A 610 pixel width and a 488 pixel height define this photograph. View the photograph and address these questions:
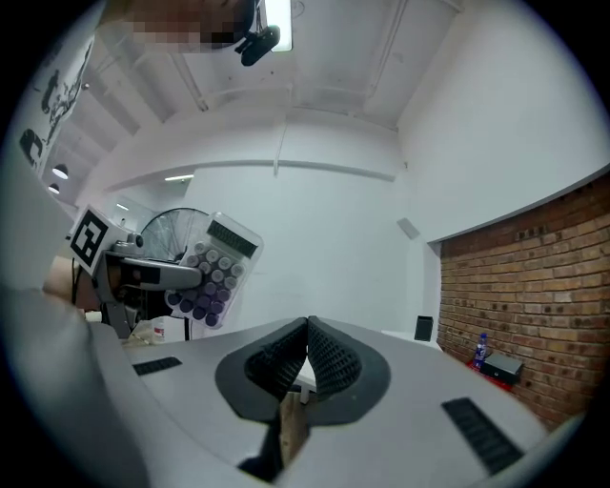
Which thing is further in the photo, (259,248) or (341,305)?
(341,305)

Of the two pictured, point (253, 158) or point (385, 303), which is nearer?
point (385, 303)

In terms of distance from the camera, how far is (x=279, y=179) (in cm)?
150.1

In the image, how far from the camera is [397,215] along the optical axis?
142.3cm

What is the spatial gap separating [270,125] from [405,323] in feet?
9.498

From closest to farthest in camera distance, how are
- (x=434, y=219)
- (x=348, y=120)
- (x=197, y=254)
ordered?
(x=197, y=254) → (x=434, y=219) → (x=348, y=120)

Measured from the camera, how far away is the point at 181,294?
0.149 metres

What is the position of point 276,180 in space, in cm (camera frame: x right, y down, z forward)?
(-33.0, -69.1, 149.8)

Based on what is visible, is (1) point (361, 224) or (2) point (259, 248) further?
(1) point (361, 224)

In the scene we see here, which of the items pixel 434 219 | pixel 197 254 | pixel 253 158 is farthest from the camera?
pixel 253 158

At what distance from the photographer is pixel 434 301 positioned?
1078 mm

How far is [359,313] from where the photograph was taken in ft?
3.991

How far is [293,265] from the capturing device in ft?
4.292

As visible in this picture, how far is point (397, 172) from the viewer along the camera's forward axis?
1485 millimetres

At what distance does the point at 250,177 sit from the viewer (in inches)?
59.42

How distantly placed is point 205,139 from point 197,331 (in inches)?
97.20

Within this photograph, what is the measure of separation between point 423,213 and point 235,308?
6.911 feet

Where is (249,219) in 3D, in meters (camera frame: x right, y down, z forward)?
(-0.586, -0.240, 1.400)

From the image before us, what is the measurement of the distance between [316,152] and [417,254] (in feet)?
5.101

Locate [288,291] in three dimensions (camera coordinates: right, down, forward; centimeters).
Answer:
(-16.7, 43.4, 125.9)

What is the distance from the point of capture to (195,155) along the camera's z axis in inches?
60.53

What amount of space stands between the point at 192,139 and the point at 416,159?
3.172 meters

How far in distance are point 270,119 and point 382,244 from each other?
86.93 inches
